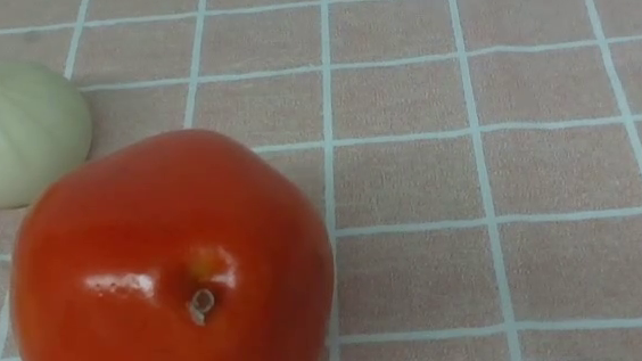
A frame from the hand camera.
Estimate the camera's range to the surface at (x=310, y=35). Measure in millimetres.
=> roughly 386 mm
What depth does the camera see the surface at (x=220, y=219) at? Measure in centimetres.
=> roughly 23.1 cm
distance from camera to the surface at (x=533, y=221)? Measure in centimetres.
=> roughly 31.1 cm
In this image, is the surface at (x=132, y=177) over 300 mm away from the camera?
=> no
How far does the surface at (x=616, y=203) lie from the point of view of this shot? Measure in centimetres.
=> roughly 31.2 cm
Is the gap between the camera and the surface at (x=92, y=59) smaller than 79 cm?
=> yes
